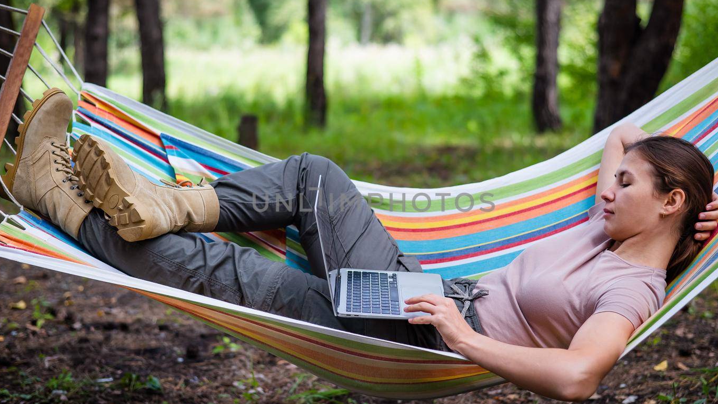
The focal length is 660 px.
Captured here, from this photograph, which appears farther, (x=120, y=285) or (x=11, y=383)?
(x=11, y=383)

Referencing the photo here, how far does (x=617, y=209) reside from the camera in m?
1.52

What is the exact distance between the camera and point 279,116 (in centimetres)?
771

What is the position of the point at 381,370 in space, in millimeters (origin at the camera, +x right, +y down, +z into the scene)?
(50, 378, 1471)

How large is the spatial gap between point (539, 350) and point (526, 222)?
81 centimetres

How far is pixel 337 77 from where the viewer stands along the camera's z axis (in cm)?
1058

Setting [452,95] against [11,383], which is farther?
[452,95]

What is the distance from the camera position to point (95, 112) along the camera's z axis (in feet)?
6.85

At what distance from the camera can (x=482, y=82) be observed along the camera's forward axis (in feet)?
30.0

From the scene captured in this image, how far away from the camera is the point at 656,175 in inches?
59.0

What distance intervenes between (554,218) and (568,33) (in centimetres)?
1048

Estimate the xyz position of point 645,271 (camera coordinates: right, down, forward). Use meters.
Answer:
(0.65, 0.16, 1.48)

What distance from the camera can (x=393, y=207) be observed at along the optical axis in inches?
83.2

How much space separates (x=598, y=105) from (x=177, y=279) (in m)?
3.10

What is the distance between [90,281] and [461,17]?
2302 cm

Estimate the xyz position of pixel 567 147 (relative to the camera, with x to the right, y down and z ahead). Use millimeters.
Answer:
(1720, -452, 5380)

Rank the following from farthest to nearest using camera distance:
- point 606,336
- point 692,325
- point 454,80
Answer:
point 454,80, point 692,325, point 606,336

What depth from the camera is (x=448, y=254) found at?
6.59 ft

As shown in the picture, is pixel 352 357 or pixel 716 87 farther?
pixel 716 87

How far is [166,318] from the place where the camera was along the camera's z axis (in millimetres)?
2642

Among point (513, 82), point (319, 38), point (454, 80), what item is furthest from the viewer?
point (454, 80)

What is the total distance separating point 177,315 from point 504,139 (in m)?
4.39

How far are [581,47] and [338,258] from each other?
6651 millimetres
